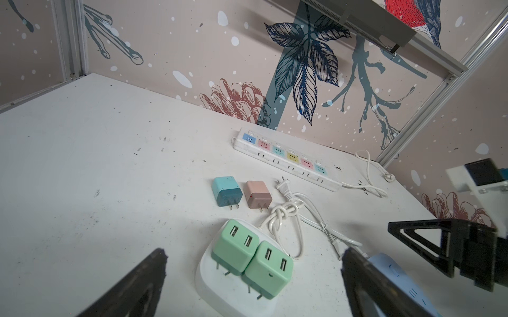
Which would a tape measure from the camera show a bigger reading for, the white socket hub @ (204,276) or the teal charger @ (225,191)?
1) the teal charger 2) the white socket hub
1

When painting this scene from back to front, would the white socket hub @ (204,276) be painted after the teal charger @ (225,191)?
1) no 2) yes
2

